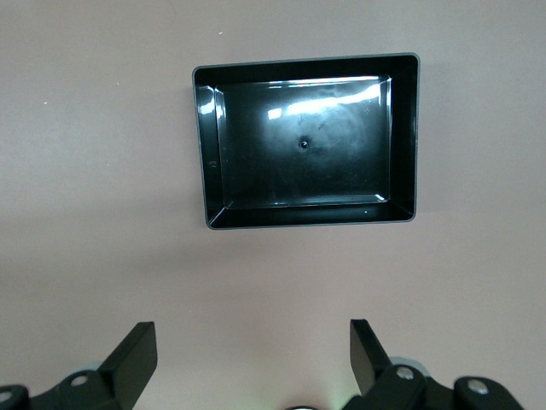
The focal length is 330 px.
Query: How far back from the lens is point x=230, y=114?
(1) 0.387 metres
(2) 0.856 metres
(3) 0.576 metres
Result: (3) 0.576 metres
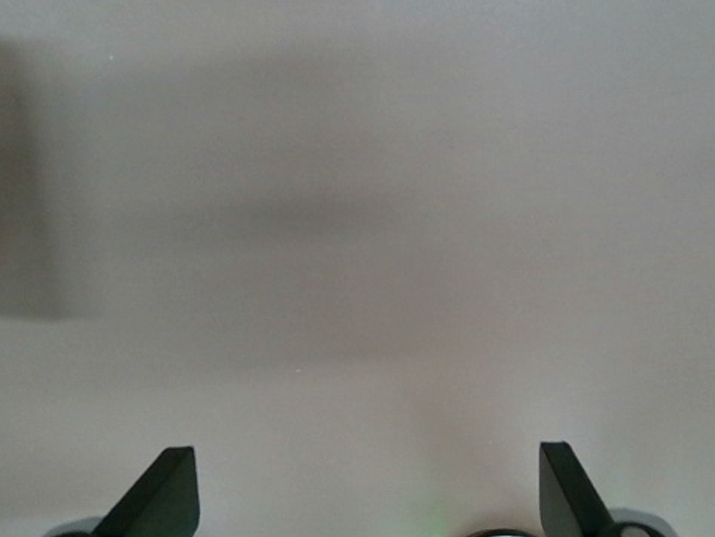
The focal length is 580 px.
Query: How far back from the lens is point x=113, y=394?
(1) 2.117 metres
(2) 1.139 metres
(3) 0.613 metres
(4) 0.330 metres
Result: (3) 0.613 metres
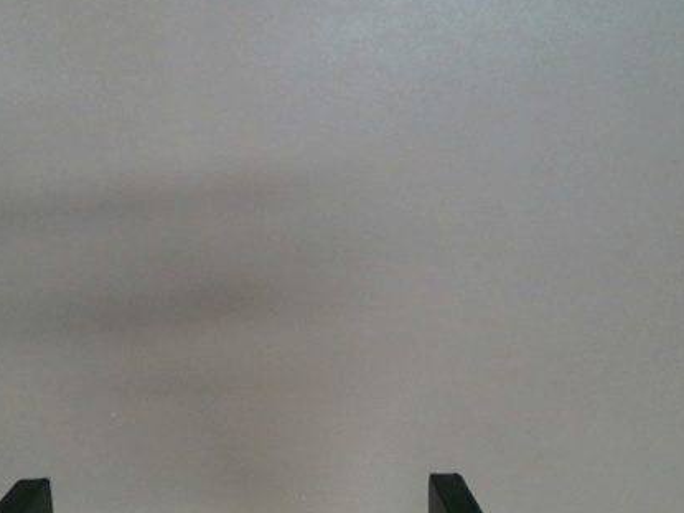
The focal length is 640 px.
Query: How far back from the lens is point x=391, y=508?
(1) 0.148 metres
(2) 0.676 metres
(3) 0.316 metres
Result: (2) 0.676 metres
